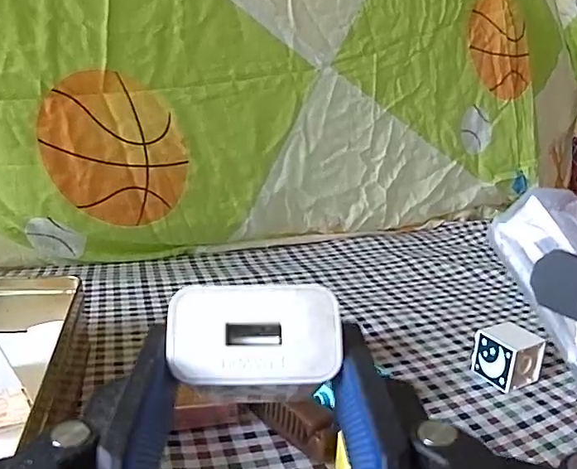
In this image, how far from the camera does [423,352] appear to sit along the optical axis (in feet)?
1.167

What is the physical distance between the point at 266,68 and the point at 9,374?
1.331ft

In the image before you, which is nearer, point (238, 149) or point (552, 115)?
point (238, 149)

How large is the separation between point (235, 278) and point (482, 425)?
0.952ft

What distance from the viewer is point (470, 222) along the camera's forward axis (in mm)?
666

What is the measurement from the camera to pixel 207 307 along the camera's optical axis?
109mm

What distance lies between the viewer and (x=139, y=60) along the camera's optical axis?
18.36 inches

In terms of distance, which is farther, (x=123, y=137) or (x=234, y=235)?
(x=234, y=235)

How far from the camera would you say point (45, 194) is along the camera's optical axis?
17.97 inches

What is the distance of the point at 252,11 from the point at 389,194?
0.281 meters

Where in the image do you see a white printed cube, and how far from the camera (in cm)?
(509, 356), 29.1 cm

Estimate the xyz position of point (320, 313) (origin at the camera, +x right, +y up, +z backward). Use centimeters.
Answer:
(0.7, -1.7, -11.1)

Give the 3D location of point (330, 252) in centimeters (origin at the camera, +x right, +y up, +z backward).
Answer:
(4.9, -2.1, -58.6)

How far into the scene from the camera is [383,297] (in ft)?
1.499

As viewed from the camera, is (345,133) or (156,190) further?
(345,133)

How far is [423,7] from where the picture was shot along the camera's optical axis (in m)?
0.597

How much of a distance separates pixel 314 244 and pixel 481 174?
280 mm

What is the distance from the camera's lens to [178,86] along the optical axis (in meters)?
0.490

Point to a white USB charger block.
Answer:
[254, 336]
